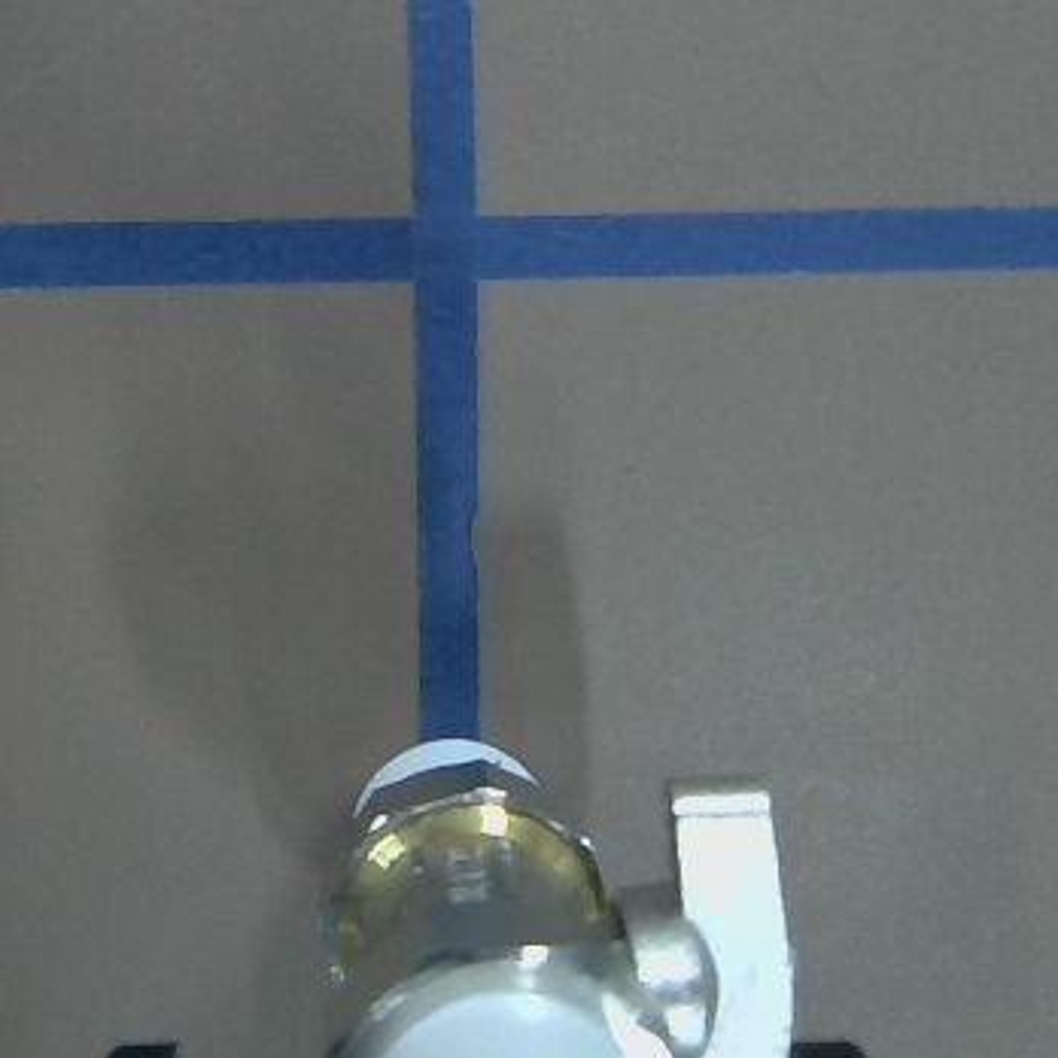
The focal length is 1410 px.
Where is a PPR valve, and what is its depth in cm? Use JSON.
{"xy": [481, 940], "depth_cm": 16.9}
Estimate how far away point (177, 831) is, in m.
0.231
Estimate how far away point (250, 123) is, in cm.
21.7
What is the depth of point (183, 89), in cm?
21.6
